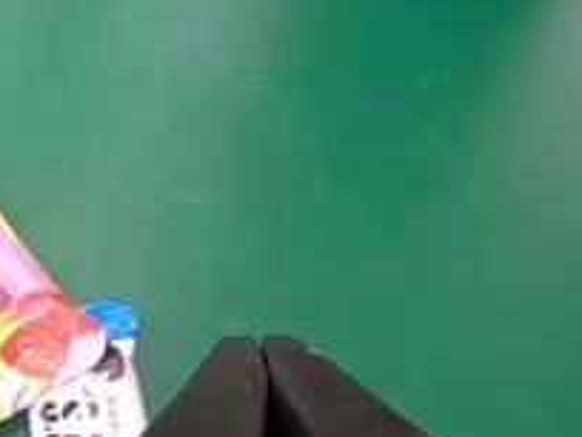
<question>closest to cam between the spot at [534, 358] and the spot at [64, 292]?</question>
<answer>spot at [64, 292]</answer>
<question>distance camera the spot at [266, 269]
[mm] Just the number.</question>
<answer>274</answer>
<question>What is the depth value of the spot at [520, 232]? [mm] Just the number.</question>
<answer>319</answer>
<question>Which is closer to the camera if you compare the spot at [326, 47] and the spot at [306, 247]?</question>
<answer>spot at [306, 247]</answer>
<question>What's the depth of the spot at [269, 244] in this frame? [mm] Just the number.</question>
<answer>280</answer>
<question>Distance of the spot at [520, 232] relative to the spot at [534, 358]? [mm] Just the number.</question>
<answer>48</answer>
